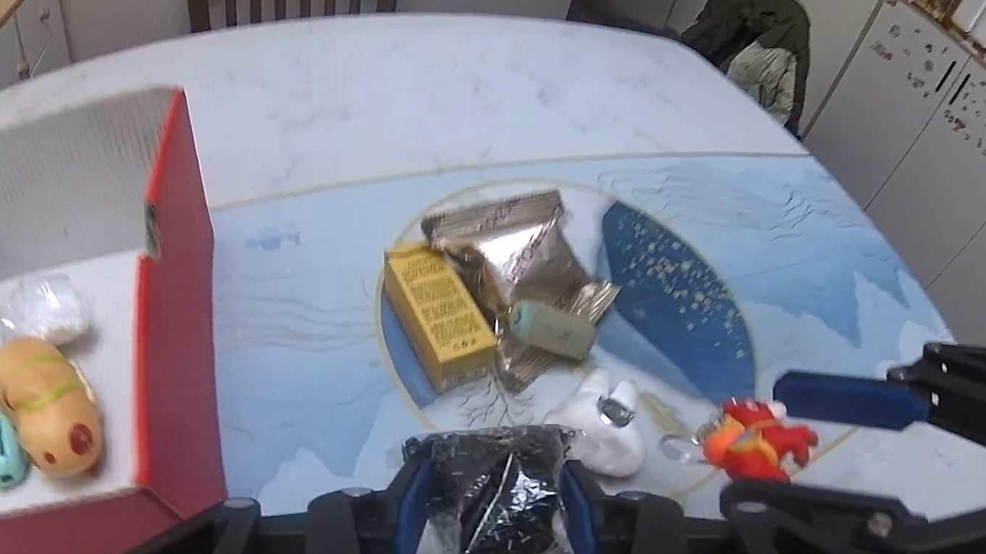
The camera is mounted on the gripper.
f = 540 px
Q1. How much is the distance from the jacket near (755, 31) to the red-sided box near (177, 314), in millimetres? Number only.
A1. 1626

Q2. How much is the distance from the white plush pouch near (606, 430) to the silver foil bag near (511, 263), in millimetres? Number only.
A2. 96

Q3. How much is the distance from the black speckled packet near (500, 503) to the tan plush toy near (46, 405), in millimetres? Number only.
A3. 198

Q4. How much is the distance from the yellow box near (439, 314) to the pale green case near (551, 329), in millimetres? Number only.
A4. 57

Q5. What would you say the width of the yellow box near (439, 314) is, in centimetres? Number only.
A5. 3.8

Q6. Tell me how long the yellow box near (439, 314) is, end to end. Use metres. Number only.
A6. 0.078

